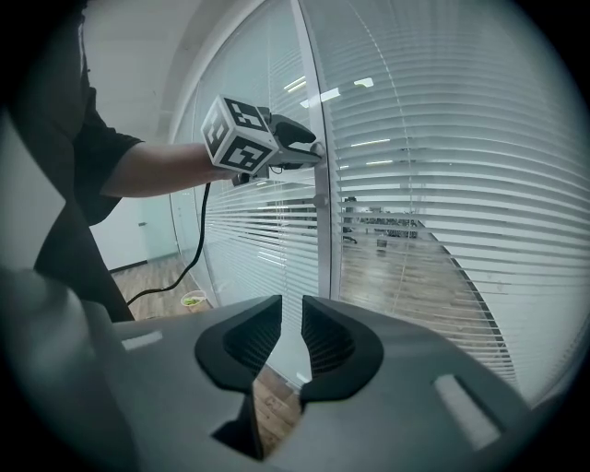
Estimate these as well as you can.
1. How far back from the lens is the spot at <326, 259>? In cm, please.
32.0 centimetres
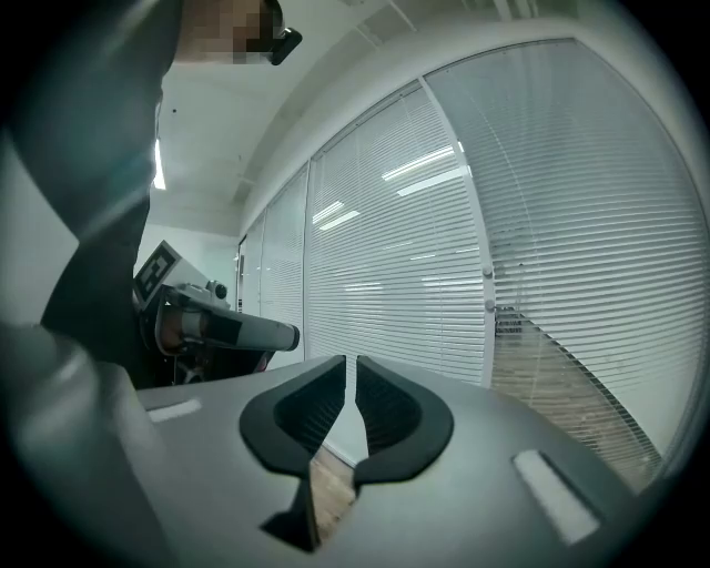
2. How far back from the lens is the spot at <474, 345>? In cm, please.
42.6 centimetres
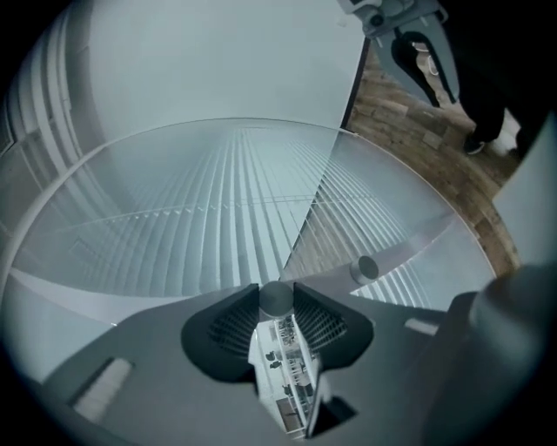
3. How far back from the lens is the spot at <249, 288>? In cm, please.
9.0 centimetres
